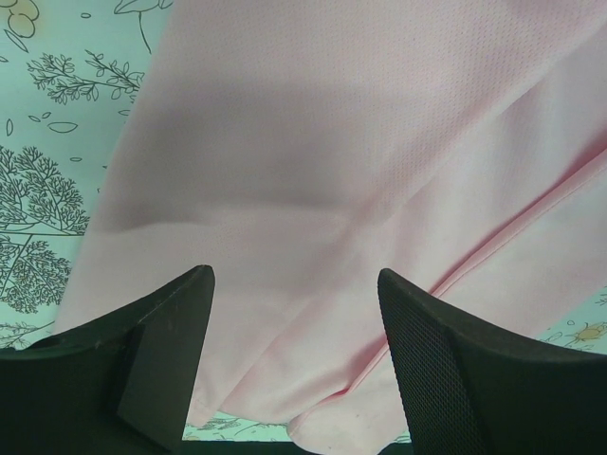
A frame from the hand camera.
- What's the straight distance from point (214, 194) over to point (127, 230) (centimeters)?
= 4.8
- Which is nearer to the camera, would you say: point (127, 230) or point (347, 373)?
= point (127, 230)
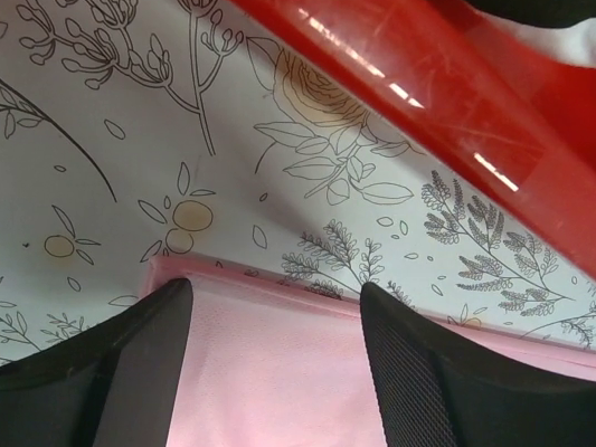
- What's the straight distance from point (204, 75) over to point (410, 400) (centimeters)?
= 9.9
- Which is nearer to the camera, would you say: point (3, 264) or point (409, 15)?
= point (409, 15)
